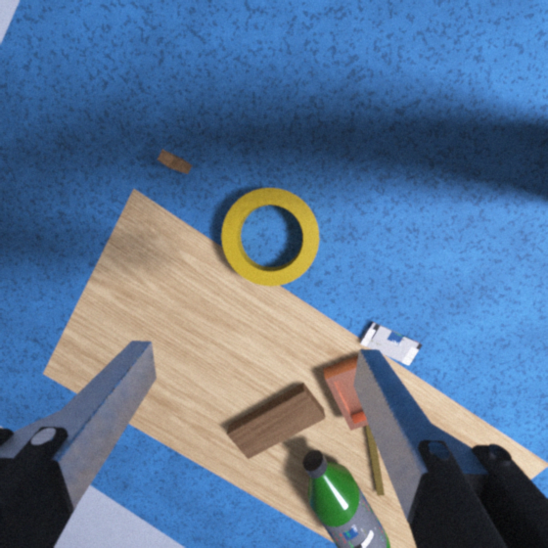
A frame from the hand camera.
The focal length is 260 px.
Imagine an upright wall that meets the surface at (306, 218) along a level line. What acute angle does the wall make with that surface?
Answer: 90 deg
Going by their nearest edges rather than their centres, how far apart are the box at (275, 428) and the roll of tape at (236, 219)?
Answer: 15.1 centimetres
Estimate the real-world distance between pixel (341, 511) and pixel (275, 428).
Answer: 12.3 centimetres
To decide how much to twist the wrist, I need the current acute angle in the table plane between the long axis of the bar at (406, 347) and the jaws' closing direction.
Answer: 22 deg
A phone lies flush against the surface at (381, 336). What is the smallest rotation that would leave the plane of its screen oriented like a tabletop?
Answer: 0 deg
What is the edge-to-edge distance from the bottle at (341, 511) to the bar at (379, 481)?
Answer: 1.8 centimetres
